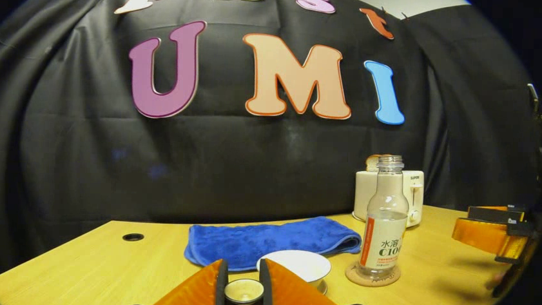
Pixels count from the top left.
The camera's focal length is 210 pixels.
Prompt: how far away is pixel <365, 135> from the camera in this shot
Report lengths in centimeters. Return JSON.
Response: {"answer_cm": 65}

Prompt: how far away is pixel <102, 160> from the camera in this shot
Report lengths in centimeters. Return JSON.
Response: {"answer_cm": 45}

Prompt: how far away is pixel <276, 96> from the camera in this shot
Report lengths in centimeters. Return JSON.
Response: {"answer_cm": 56}

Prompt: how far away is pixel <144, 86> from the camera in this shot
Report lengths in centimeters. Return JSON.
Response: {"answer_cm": 49}

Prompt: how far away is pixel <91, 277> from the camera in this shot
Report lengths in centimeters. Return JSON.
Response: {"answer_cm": 16}

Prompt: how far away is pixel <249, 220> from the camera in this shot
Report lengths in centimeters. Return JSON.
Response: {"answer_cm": 57}

